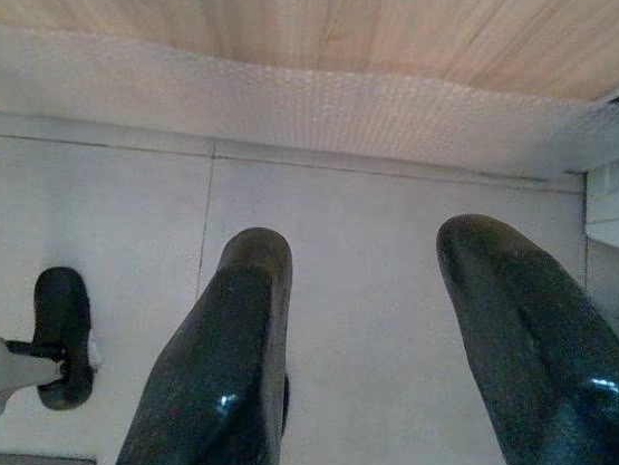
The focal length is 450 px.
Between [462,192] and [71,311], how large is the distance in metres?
0.58

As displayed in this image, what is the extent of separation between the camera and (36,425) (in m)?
0.64

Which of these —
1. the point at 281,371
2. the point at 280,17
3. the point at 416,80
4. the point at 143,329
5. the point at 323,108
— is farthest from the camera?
the point at 143,329

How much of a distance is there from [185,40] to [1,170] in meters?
0.42

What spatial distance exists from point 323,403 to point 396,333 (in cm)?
14.2

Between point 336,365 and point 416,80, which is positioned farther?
point 336,365

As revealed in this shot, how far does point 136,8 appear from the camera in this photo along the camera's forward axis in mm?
361

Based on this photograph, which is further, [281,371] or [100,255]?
[100,255]

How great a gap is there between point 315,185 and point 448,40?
0.33 m

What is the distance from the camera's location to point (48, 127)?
0.65 m

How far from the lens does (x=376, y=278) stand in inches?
25.89

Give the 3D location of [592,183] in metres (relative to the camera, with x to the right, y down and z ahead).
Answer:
(0.408, -0.071, 0.646)

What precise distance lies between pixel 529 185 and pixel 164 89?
52.4cm

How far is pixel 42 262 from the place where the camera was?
0.64m

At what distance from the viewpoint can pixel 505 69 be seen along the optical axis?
38.8 cm

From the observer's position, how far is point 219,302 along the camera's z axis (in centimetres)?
6.7

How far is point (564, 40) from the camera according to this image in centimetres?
34.5

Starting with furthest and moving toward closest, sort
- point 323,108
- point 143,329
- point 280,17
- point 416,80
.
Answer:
point 143,329
point 323,108
point 416,80
point 280,17

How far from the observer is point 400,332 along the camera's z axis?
0.65 meters

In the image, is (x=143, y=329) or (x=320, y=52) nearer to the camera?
(x=320, y=52)

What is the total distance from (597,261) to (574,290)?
72.5 cm

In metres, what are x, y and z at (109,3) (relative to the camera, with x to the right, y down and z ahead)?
(-0.163, -0.186, 0.359)

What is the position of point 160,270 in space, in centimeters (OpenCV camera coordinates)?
(-21.6, 5.5, 65.0)
